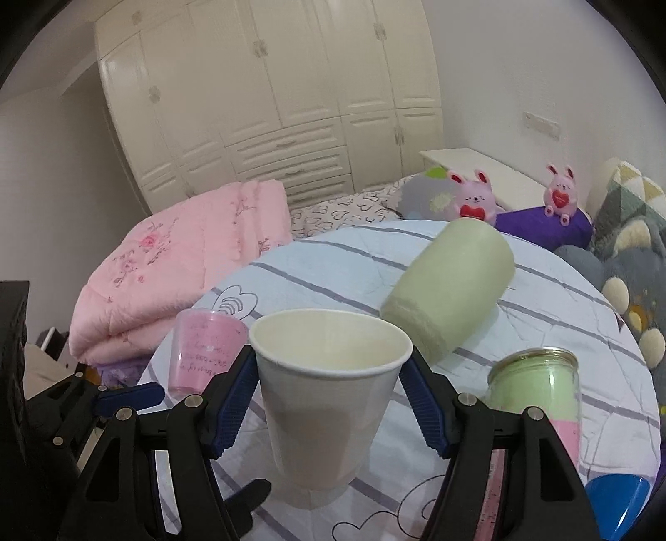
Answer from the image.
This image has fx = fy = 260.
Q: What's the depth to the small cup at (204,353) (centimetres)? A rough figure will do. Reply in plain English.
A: About 17 centimeters from the camera.
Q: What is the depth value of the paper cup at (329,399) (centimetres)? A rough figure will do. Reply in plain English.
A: 9 centimeters, roughly.
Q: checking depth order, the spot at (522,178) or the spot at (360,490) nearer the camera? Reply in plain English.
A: The spot at (360,490), it seems.
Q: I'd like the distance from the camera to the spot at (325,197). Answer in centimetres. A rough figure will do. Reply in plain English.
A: The camera is 181 centimeters from the spot at (325,197).
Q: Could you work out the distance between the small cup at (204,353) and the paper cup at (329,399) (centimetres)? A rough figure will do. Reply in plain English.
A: That's roughly 12 centimeters.
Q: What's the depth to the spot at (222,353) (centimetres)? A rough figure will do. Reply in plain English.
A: Approximately 17 centimeters.
